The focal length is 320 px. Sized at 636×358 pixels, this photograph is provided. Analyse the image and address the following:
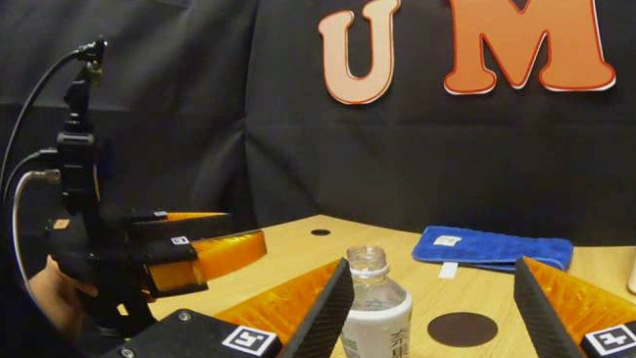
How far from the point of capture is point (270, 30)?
1098mm

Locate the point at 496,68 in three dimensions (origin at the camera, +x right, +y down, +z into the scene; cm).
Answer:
(33.6, -24.2, 49.5)

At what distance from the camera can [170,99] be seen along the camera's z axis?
102.9 centimetres

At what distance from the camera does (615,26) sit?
0.289 metres

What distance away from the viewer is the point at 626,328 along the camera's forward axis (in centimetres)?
4.9

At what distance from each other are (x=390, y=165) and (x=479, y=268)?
34.5cm

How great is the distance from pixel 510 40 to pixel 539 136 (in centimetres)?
22.4

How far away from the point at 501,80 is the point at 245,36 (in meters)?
1.014

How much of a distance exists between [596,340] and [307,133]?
94.5 cm

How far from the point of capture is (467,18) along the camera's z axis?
1.679ft

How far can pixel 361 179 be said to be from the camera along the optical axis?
0.821m

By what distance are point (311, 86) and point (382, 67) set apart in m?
0.284

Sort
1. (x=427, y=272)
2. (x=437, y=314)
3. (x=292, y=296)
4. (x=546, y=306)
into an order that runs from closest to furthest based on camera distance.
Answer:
(x=546, y=306)
(x=292, y=296)
(x=437, y=314)
(x=427, y=272)

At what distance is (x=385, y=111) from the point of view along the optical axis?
0.725m

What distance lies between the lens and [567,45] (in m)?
0.370

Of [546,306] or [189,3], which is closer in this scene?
[546,306]

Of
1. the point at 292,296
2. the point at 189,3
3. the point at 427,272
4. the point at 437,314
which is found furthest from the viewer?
the point at 189,3

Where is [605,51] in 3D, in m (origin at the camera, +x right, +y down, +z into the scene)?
(0.476, -0.240, 0.321)

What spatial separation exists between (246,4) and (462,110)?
1049 millimetres

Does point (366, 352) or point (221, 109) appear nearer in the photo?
point (366, 352)

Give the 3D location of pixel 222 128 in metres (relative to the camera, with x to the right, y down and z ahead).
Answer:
(-0.364, -0.189, 1.126)

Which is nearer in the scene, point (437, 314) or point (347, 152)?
point (437, 314)

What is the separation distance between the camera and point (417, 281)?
1.760 feet
